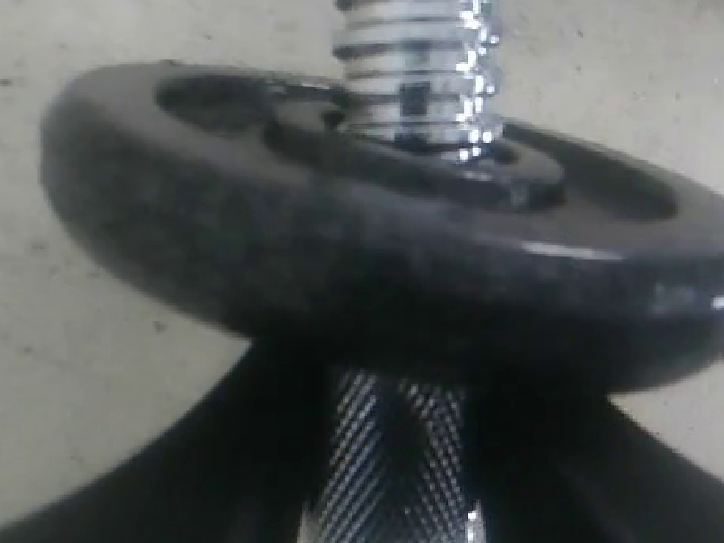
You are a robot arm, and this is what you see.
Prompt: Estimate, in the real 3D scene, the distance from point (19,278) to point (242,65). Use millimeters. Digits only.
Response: 53

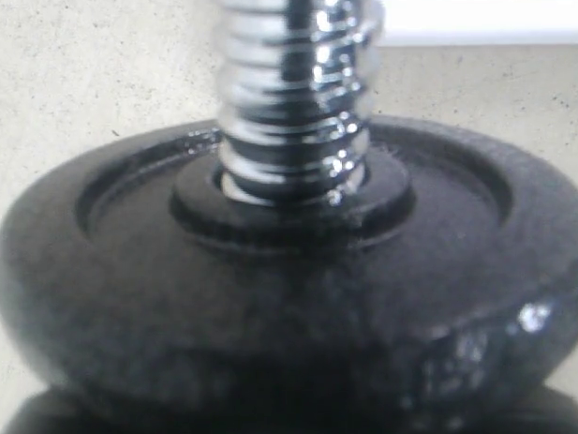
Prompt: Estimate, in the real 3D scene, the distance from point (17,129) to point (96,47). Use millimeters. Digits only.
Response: 52

